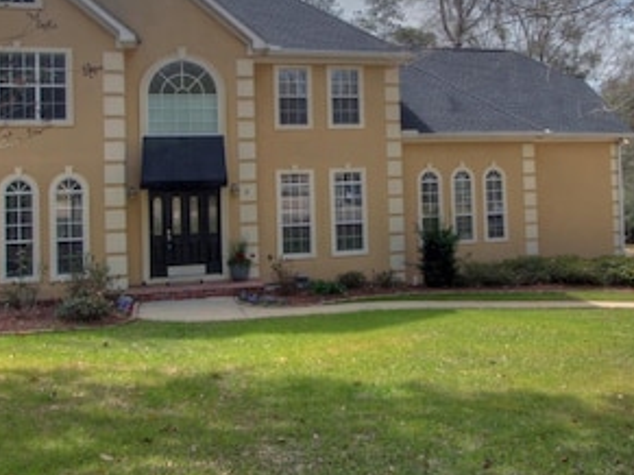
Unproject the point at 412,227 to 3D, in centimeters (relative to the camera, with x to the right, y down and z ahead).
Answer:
(260, -30, 1923)

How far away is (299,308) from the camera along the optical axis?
589 inches

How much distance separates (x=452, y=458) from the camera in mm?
5521

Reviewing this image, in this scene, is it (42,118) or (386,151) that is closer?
(42,118)

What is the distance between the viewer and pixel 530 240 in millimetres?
20373

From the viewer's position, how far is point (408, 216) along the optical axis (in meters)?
19.2

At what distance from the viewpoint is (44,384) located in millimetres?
8264

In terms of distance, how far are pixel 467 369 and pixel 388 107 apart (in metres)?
10.8

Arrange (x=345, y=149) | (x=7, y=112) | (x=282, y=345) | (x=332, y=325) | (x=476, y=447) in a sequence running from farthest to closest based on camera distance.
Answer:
1. (x=345, y=149)
2. (x=7, y=112)
3. (x=332, y=325)
4. (x=282, y=345)
5. (x=476, y=447)

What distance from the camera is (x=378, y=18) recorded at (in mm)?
37890

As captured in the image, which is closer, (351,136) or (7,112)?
(7,112)

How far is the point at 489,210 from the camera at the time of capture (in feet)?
65.9

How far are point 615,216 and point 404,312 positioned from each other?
34.6 feet

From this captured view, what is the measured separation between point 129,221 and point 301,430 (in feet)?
36.2

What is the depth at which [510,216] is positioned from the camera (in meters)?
20.2

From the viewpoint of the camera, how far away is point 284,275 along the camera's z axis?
16.8m

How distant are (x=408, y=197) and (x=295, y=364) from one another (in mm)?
10856

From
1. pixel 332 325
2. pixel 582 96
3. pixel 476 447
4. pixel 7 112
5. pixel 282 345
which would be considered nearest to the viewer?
pixel 476 447

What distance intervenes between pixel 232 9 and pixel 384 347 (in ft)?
36.6

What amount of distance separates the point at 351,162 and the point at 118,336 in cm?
832

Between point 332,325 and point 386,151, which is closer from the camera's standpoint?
point 332,325

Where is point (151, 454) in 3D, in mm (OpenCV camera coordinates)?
(-1240, 1619, 5737)

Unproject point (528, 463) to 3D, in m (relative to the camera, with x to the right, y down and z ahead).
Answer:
(1.56, 1.64, 5.41)
